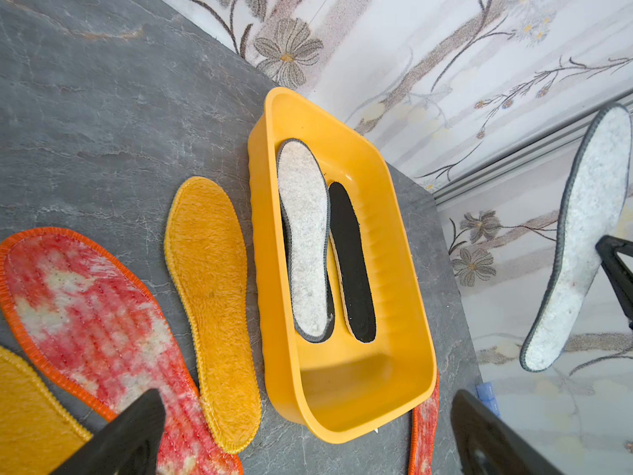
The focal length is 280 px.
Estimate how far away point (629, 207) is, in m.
0.592
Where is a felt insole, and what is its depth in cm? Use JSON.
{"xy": [593, 197], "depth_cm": 24.9}
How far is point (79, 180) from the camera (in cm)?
21.8
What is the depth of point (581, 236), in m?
0.253
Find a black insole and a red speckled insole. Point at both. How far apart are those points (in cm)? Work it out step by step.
Black insole: pixel (346, 237), depth ≈ 41.6 cm
Red speckled insole: pixel (427, 411), depth ≈ 43.4 cm
Offset in the image plane ≈ 28.2 cm
Depth offset = 43.4 − 41.6 = 1.8 cm
Total distance = √(offset in the image plane² + depth offset²) = √(28.2² + 1.8²) = 28.3 cm
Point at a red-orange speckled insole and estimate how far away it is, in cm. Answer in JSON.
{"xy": [84, 317], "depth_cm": 19.0}
